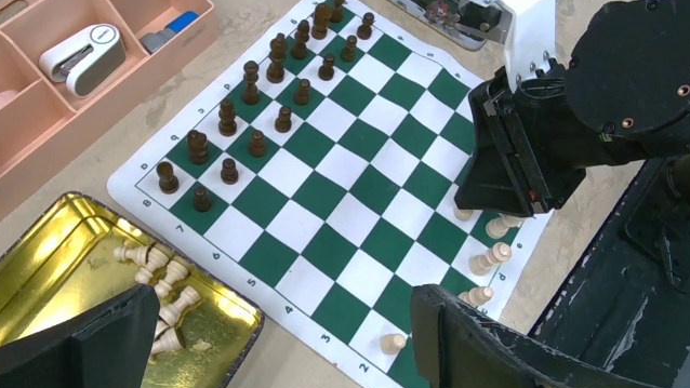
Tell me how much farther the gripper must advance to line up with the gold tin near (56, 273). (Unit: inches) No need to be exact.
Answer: approx. 5 inches
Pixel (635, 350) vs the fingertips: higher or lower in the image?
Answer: lower
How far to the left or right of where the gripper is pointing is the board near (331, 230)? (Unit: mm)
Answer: right by 23 millimetres
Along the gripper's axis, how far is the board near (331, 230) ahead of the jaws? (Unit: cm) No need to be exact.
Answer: approx. 18 centimetres
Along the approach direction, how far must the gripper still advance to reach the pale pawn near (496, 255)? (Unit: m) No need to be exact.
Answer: approx. 0.14 metres
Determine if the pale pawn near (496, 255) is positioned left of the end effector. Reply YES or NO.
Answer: NO
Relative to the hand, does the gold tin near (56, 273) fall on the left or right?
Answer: left
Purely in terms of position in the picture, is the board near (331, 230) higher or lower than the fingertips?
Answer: higher
